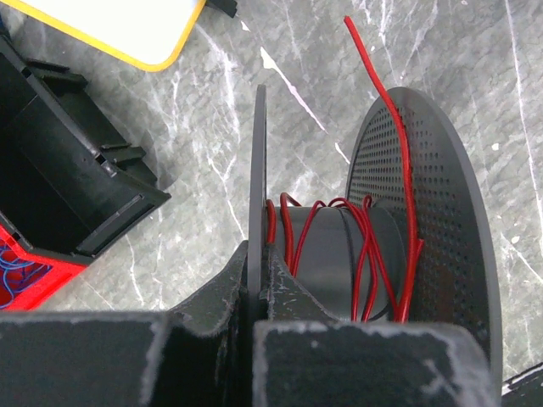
Operator: Can you tell if point column 59, row 320 is more than 50 millimeters away from the camera?
[A] No
[B] Yes
Robot: A
Operator: What's the distance from my viewpoint to point column 96, row 68?
[A] 68 millimeters
[B] 367 millimeters
[C] 119 millimeters
[D] 209 millimeters
Robot: B
Operator: Looking at this photo, is point column 382, row 19 or point column 393, row 193 farther from where the picture was taken?
[A] point column 393, row 193
[B] point column 382, row 19
Robot: B
Operator: Checking: how far is point column 412, row 299 from my camera right now?
[A] 88 millimeters
[B] 148 millimeters
[C] 53 millimeters
[D] 248 millimeters
Robot: B
